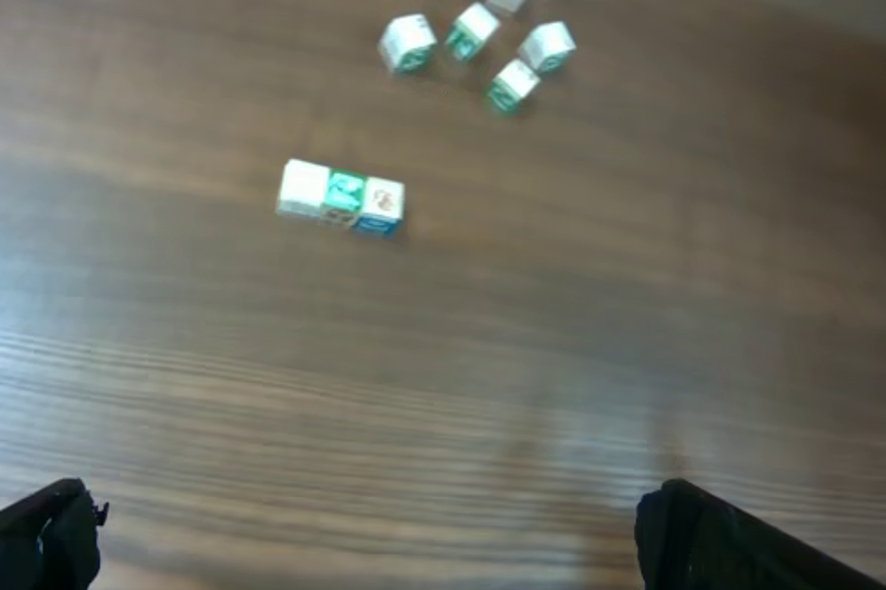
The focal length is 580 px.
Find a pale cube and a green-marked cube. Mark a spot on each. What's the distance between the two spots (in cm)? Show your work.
Pale cube: pixel (406, 42), depth ≈ 49.0 cm
Green-marked cube: pixel (474, 27), depth ≈ 51.5 cm
Offset across the image ≈ 6.6 cm
Depth offset = 51.5 - 49.0 = 2.5 cm
Distance = √(offset across the image² + depth offset²) = √(6.6² + 2.5²) = 7.1 cm
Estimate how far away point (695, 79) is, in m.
0.622
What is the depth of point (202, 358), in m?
0.405
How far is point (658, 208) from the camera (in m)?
0.559
